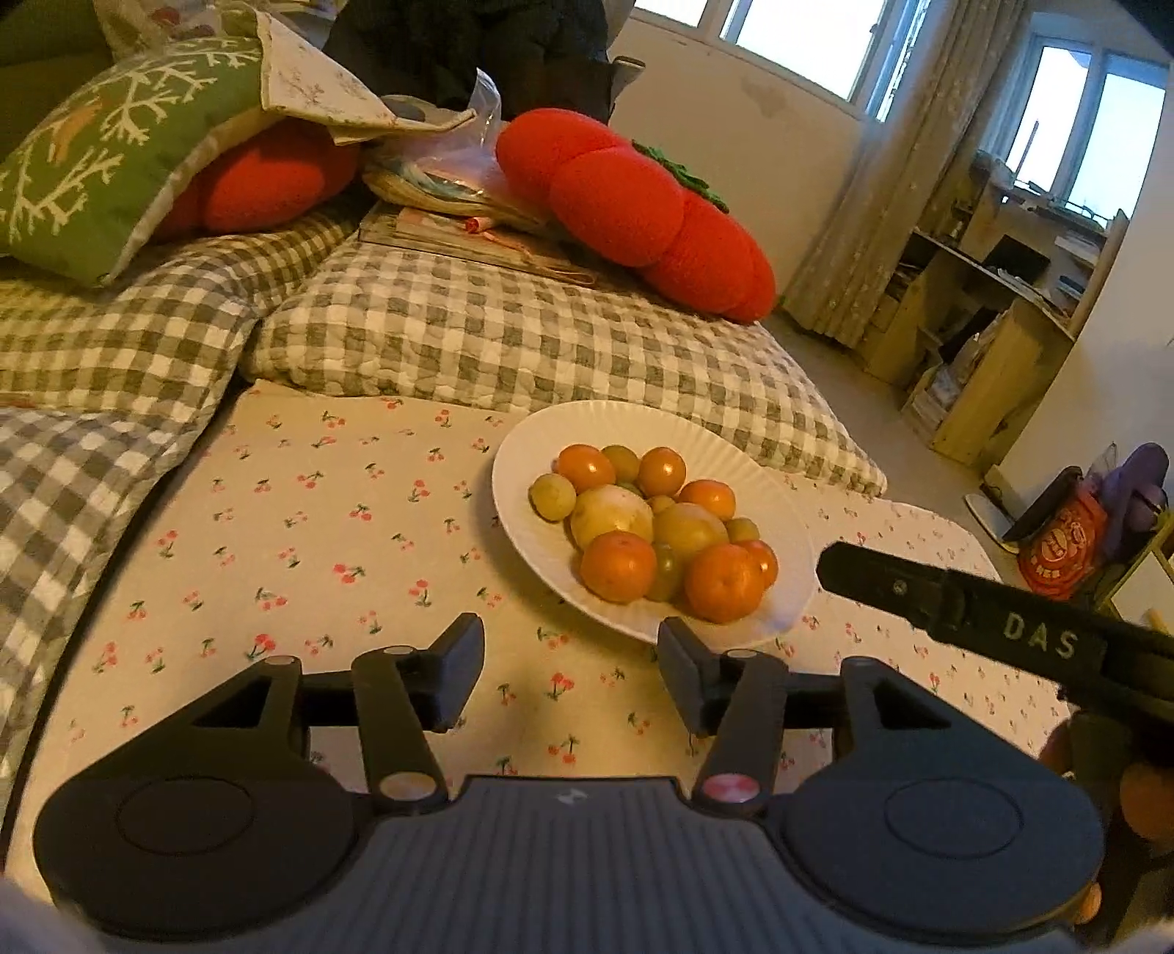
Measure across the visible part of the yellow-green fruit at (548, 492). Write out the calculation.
Physical size: about 2.7 cm
Opposite edges: (536, 480), (569, 513)
Size in pixels = sqrt((569 - 536)^2 + (513 - 480)^2) = 47 px
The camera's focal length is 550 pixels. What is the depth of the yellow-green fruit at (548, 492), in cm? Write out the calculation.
Distance = focal length * physical size / size in pixels = 550 * 2.7 / 47 = 31.6 cm
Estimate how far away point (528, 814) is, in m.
0.06
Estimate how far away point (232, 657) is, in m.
0.22
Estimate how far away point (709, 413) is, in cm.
45.3
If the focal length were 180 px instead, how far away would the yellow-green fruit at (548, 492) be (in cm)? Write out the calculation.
Distance = focal length * physical size / size in pixels = 180 * 2.7 / 47 = 10.3 cm
